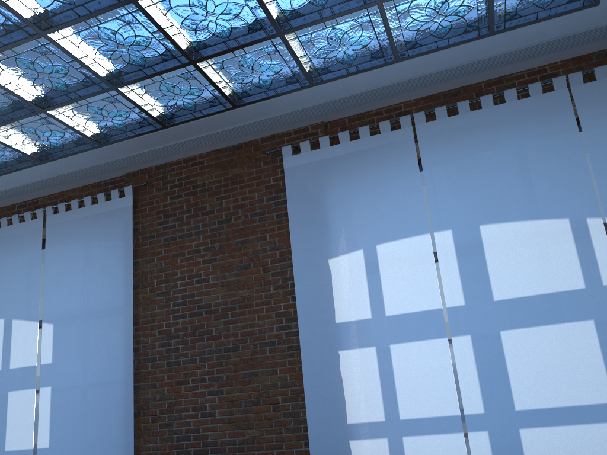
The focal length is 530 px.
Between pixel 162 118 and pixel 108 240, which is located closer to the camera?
pixel 162 118

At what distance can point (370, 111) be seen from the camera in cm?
524

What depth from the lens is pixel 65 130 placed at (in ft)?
16.7

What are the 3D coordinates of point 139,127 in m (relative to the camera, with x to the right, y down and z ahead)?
(-1.61, -1.19, 5.16)

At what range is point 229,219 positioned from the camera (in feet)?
17.9

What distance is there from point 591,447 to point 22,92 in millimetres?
5330

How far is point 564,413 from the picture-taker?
3986mm

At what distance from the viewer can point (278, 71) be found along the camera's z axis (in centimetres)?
450

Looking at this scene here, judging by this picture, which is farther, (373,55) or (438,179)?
(438,179)

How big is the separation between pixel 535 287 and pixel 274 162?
2.76 meters

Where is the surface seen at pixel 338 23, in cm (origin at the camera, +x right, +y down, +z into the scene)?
(26, -171, 399)

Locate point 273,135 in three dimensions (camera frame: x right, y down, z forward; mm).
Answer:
(-314, -1182, 5518)

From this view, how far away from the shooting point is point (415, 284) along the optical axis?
4.59m

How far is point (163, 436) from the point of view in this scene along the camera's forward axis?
5.15 meters

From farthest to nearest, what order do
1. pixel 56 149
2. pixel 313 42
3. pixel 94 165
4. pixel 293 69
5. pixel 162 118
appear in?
1. pixel 94 165
2. pixel 56 149
3. pixel 162 118
4. pixel 293 69
5. pixel 313 42

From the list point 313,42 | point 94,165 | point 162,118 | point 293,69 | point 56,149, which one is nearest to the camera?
point 313,42

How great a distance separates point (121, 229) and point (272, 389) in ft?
8.15

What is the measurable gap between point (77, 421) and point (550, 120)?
5392 millimetres

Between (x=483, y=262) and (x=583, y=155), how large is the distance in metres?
1.20

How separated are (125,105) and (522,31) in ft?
11.3

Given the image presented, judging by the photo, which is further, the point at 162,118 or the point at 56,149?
the point at 56,149

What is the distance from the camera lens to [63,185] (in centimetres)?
623

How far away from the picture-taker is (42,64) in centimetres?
412
